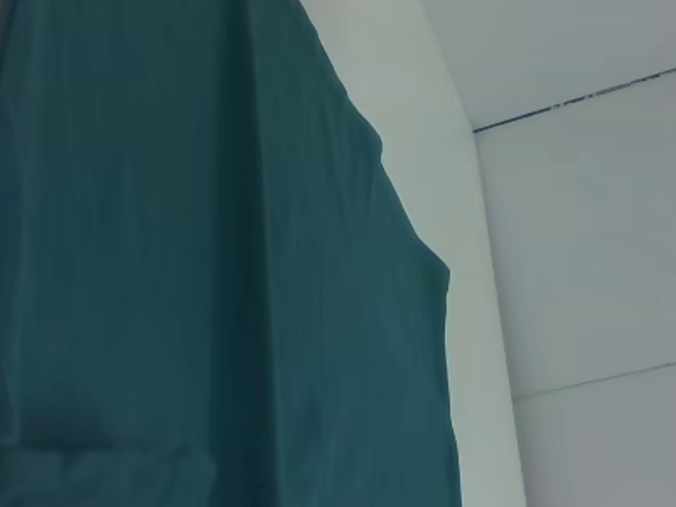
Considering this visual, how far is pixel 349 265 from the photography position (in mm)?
613

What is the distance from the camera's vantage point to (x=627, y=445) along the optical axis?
1.047 m

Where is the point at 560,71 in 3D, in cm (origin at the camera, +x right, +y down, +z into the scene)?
(27.4, -22.4, 128.1)

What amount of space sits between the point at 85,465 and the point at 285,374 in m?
0.198

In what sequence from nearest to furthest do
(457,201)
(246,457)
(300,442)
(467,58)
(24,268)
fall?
(24,268), (246,457), (300,442), (457,201), (467,58)

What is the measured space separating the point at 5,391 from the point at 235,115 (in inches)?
9.94

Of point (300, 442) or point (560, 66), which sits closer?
point (300, 442)

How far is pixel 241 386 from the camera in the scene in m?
0.401

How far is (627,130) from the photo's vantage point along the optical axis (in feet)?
4.136

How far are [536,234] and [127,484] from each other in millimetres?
1000

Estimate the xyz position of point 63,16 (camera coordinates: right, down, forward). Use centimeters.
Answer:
(-9.2, -8.0, 35.3)

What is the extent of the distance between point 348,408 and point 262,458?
0.496ft

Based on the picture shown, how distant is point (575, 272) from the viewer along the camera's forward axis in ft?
3.888

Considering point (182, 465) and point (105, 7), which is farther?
point (105, 7)

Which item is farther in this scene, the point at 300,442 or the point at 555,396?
the point at 555,396

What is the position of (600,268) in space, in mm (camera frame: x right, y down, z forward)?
(301, 18, 1174)

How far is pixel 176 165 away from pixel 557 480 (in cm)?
75.8

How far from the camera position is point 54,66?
33.8cm

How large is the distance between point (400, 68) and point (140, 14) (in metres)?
0.559

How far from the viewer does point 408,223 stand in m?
0.802

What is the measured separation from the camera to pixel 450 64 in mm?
1267

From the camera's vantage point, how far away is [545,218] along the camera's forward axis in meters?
1.240

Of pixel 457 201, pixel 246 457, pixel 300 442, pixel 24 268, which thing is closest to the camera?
pixel 24 268
